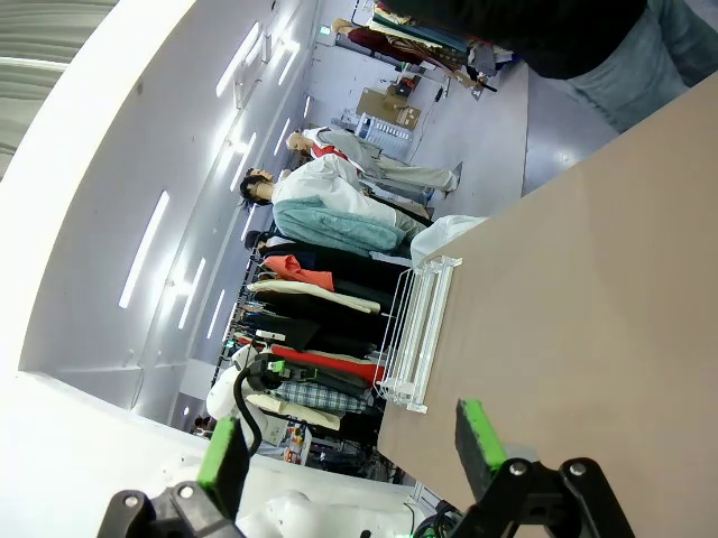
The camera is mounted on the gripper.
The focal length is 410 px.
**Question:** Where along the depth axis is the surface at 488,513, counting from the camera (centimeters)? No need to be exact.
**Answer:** The camera is 8 centimeters from the surface at 488,513.

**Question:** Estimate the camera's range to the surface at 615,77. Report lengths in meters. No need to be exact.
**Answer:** 0.50 meters, roughly.

